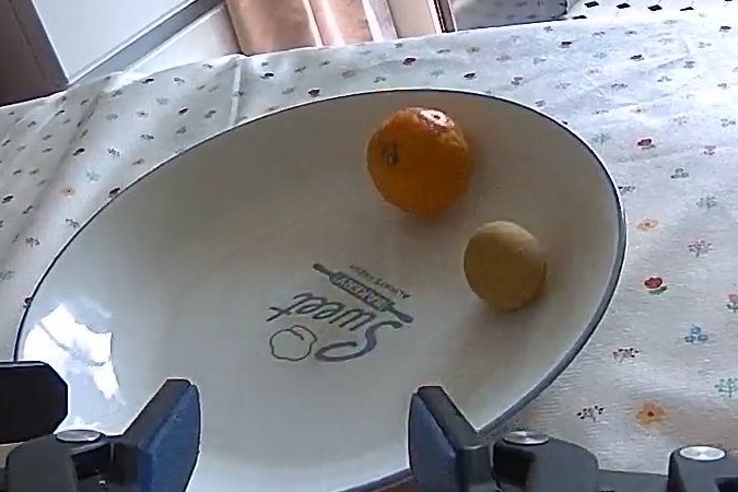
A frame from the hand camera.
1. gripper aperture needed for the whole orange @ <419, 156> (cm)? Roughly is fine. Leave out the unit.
4
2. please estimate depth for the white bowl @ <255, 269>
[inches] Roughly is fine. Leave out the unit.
13
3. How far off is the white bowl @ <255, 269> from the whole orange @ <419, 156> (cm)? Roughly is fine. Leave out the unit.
8
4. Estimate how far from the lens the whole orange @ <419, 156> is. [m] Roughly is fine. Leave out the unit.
0.30
